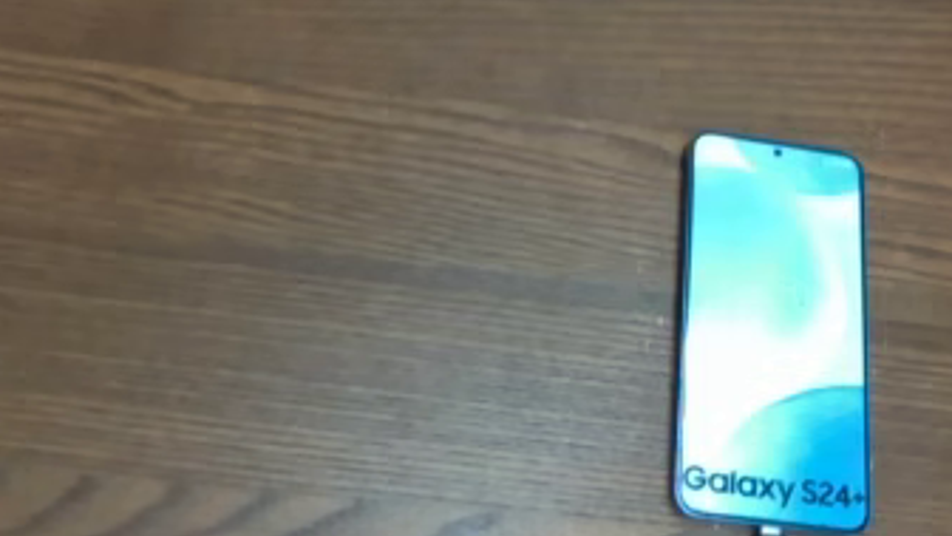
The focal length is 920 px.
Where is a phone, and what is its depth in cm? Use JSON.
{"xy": [772, 389], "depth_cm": 35.1}
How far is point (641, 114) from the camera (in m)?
0.39
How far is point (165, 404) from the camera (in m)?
0.33
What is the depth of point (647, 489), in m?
0.34
